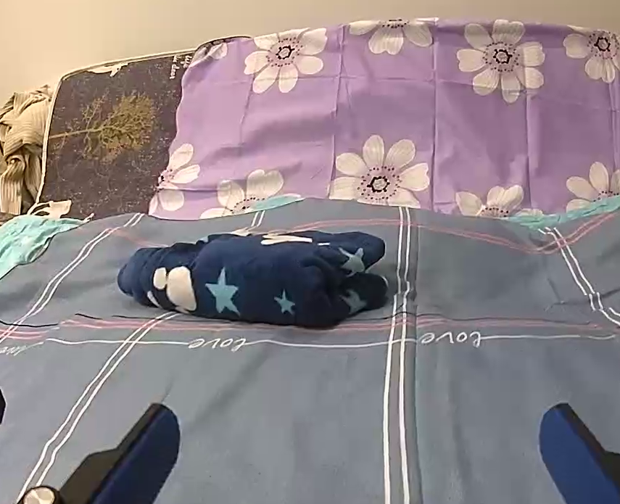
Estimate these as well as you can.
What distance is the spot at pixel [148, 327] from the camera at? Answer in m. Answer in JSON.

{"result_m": 0.502}

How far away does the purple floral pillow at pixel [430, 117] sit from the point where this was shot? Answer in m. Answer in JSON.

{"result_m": 1.058}

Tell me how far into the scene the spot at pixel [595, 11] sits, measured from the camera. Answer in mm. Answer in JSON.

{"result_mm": 1006}

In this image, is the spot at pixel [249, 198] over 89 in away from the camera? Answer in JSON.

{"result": false}

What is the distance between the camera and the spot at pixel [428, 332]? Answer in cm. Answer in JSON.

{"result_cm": 42.4}

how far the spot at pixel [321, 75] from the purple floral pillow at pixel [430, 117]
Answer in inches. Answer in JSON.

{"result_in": 12.3}

